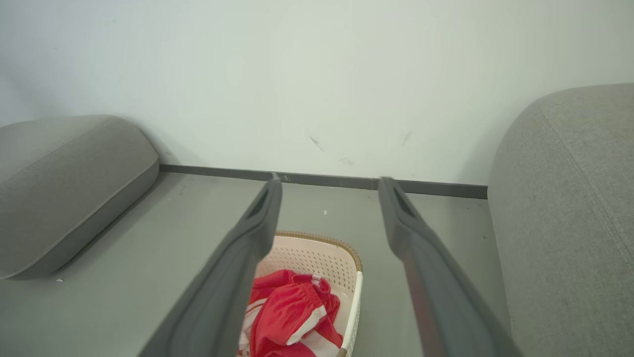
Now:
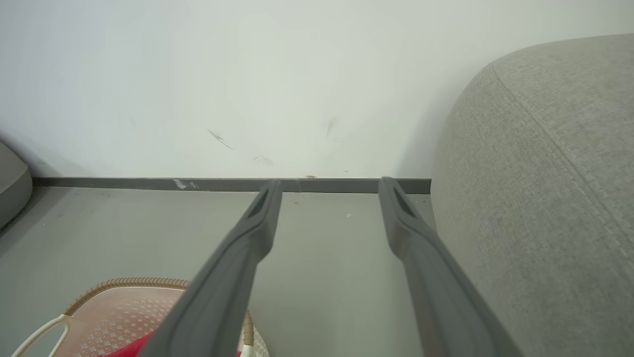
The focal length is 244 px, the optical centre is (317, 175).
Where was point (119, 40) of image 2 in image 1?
[263, 71]
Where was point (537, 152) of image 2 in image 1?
[558, 157]
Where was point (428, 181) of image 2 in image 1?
[484, 188]
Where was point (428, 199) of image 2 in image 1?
[484, 203]
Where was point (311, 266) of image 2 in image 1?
[383, 244]
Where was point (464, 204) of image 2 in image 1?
[513, 193]
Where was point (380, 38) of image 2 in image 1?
[456, 78]
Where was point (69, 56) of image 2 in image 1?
[222, 79]
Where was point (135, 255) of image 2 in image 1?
hidden
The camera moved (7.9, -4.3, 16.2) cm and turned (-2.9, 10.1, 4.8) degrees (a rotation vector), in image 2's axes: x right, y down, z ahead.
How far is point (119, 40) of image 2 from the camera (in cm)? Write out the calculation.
In image 1: (263, 71)
Lens distortion: too large to triangulate
Estimated depth ≈ 40.5 cm
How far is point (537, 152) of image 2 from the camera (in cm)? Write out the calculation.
In image 1: (558, 157)
Lens distortion: too large to triangulate
Estimated depth ≈ 16.4 cm
